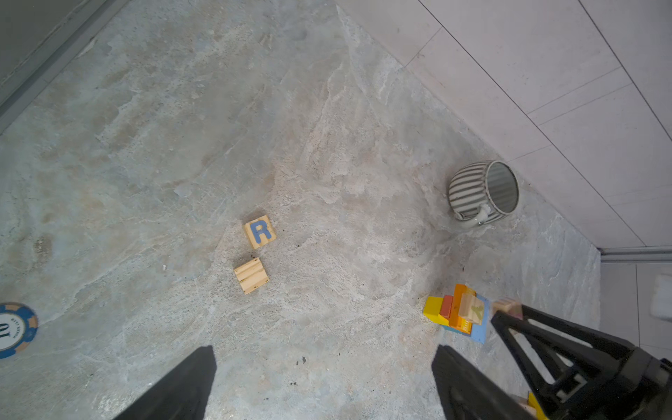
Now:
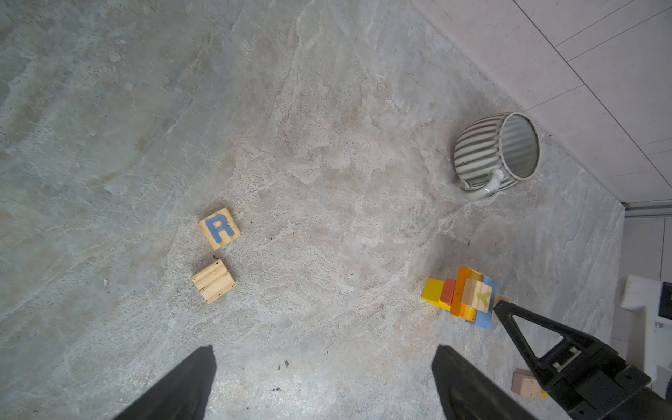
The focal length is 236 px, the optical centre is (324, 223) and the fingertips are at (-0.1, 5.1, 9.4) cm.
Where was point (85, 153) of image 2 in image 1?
[164, 163]
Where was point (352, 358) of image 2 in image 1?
[361, 363]
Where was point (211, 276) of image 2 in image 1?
[250, 270]
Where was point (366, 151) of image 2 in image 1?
[377, 182]
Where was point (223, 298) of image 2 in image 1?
[255, 292]
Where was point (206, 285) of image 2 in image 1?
[245, 277]
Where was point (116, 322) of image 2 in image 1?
[168, 302]
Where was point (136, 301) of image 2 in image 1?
[186, 286]
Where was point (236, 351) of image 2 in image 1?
[261, 342]
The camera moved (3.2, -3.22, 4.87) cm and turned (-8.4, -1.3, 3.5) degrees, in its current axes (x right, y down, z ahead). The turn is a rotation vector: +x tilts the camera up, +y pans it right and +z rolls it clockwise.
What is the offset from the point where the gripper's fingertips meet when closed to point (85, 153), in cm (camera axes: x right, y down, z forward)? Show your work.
In image 1: (164, 163)
Lens distortion: small
With the camera's turn undone = (164, 163) rotated by (8.4, 1.3, -3.5) degrees = (160, 136)
Shift in x = 160 − 85 = 75 px
Pixels from centre = 160 − 324 = -164 px
Depth = (focal length × move right − pixels from centre × move ahead) / shift = (236 × 3.2 − (-164) × 4.87) / 75 = (755.2 − (-798.68)) / 75 = 1553.88 / 75 = 20.7 cm
Right of the camera ≈ -21.0 cm
Down from the camera ≈ -5.9 cm
Offset = (right, down, depth) − fingertips = (-21.0, -5.9, 20.7) − (-0.1, 5.1, 9.4) = (-20.9, -11.0, 11.3) cm
Between the fingers? no
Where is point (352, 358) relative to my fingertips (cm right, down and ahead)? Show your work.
In image 1: (361, 363)
Lens distortion: small
With the camera's turn undone = (361, 363) rotated by (8.4, 1.3, -3.5) degrees = (371, 318)
Shift in y = 318 − 358 = -40 px
Pixels from centre = 318 − 223 = 95 px
Depth = (focal length × move down − pixels from centre × move ahead) / shift = (236 × (-3.22) − 95 × 4.87) / (-40) = (-759.92 − 462.65) / (-40) = -1222.57 / (-40) = 30.6 cm
Right of the camera ≈ 3.7 cm
Down from the camera ≈ 16.3 cm
Offset = (right, down, depth) − fingertips = (3.7, 16.3, 30.6) − (-0.1, 5.1, 9.4) = (3.8, 11.2, 21.2) cm
Between the fingers? no
